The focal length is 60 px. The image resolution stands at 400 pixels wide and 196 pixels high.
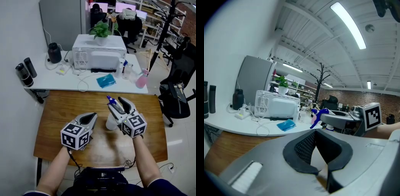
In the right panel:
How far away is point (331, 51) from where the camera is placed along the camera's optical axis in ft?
5.043

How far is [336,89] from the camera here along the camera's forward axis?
13.782 ft

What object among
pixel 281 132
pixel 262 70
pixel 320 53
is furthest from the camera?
pixel 320 53

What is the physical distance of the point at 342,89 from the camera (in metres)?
3.774

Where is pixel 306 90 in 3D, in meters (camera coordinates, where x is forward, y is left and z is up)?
(3.877, -0.290, 0.533)

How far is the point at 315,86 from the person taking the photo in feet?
13.905

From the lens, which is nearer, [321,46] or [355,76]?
[321,46]

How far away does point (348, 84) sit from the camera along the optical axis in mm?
3393

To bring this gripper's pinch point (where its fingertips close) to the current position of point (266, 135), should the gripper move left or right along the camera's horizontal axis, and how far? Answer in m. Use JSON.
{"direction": "left", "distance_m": 0.270}

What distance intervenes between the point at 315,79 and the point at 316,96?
11.177 feet

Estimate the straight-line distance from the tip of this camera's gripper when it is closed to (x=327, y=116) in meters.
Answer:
0.067

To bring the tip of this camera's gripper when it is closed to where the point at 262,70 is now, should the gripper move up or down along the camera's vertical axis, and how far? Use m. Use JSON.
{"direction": "up", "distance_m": 0.478}

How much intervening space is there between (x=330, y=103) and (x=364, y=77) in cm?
297.1

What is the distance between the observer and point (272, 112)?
54.0 centimetres

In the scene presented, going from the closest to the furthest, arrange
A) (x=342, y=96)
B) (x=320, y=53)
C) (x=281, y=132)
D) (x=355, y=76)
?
(x=281, y=132) → (x=320, y=53) → (x=355, y=76) → (x=342, y=96)

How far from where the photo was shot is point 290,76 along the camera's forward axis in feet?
13.863

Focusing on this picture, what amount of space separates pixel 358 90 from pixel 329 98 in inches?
148.65

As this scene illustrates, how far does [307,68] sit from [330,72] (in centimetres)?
143.1

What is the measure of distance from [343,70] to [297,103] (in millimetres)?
3016

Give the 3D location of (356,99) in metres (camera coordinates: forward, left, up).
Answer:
(2.992, -3.776, -0.123)

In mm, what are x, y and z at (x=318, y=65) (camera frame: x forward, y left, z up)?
(2528, -750, 1576)

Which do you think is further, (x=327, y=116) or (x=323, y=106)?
(x=323, y=106)

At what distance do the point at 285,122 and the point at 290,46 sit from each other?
8.703 ft

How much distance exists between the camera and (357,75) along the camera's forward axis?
1.870 meters

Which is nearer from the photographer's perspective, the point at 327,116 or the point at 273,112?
the point at 327,116

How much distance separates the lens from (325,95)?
4.795 meters

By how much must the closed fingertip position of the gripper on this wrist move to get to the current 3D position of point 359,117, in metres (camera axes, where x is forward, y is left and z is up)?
(0.002, -0.133, -0.002)
